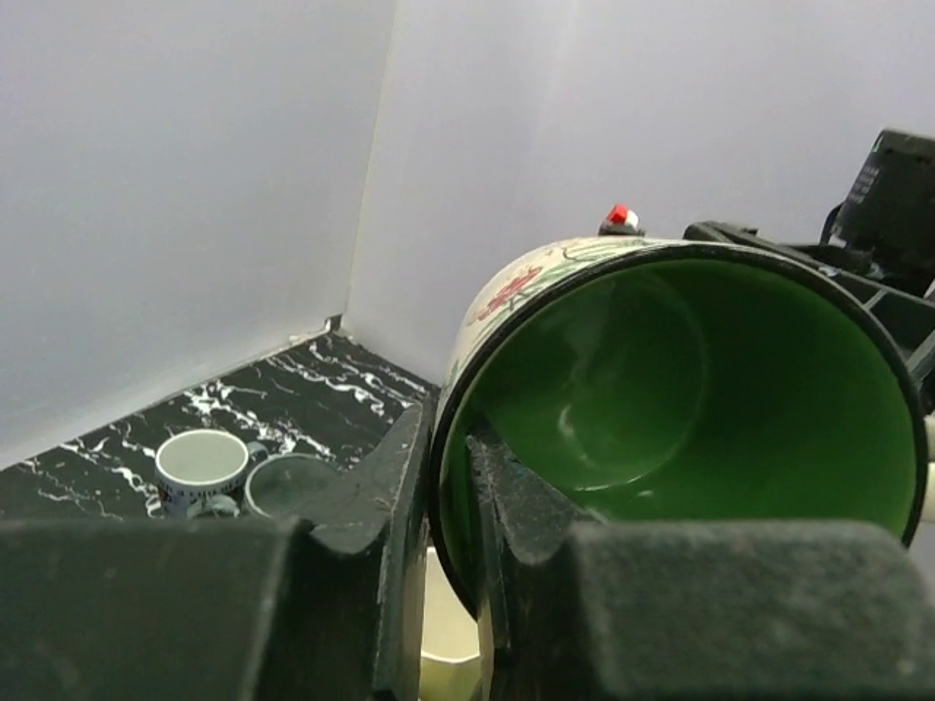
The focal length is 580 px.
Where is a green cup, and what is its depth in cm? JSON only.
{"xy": [674, 380], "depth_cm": 17.4}
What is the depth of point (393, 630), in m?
0.073
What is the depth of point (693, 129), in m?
0.587
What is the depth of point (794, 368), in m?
0.144
